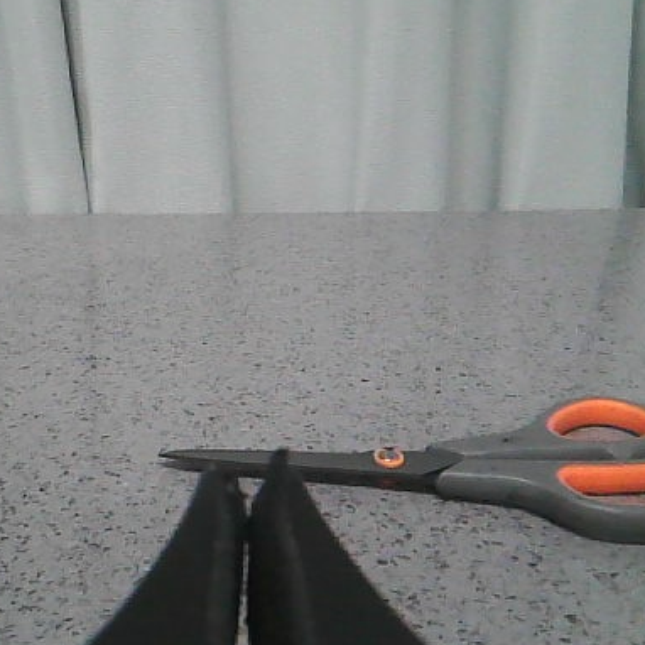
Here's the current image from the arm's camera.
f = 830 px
**Question:** Estimate the left/right move needed to align the gripper with the scissors at (588, 451).
**Answer:** Right by 12.2 centimetres.

**Question:** How far off is the scissors at (588, 451) from whoever took this picture?
**Answer:** 29.5 centimetres.

